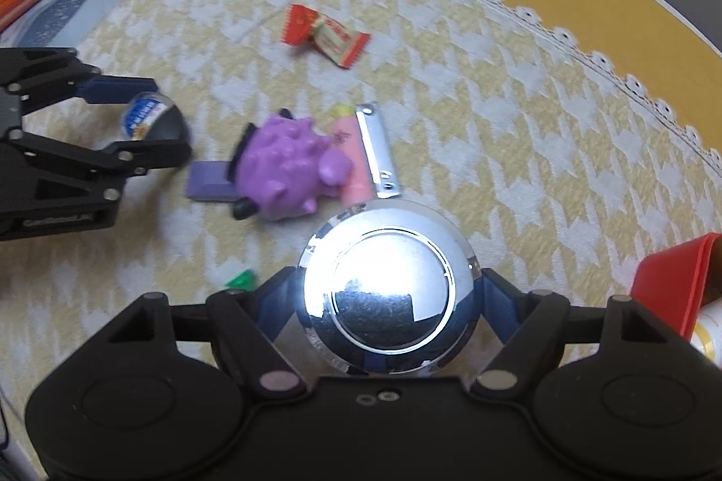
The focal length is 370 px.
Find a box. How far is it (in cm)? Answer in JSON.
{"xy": [680, 278], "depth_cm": 14.4}
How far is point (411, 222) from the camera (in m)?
0.13
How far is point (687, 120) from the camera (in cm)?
23.4
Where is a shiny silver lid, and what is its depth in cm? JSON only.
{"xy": [387, 276], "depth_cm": 12.7}
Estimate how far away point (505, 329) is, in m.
0.10
